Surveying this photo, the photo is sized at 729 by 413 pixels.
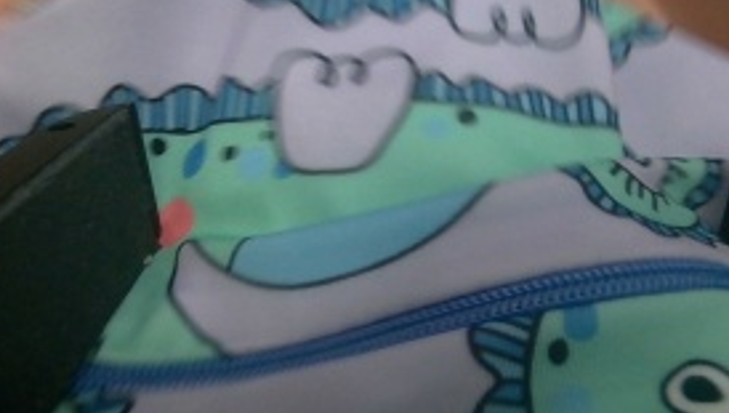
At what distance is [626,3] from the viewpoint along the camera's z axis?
160 millimetres

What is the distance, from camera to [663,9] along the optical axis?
0.534 feet

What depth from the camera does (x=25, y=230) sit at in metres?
0.07

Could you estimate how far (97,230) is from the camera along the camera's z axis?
79 mm

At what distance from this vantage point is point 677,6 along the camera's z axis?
0.16 m

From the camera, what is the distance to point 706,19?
0.15 metres

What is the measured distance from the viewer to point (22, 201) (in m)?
0.07

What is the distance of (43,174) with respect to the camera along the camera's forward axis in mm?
69
